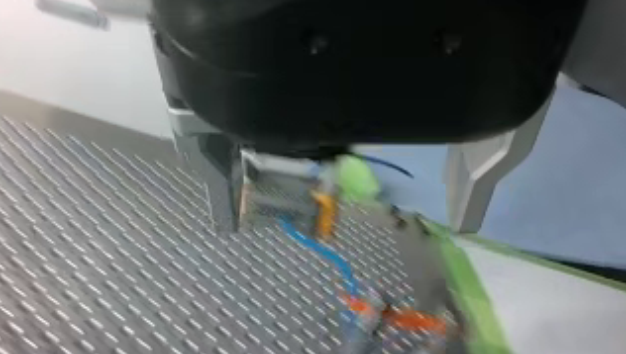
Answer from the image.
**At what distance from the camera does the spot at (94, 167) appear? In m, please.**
0.535 metres

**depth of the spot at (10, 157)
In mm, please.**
503 millimetres

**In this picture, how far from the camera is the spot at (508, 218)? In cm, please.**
76.6 centimetres

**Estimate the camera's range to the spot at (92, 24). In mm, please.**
1022 millimetres

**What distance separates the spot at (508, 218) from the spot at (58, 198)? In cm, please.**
53.6 centimetres

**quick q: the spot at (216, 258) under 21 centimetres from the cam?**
no

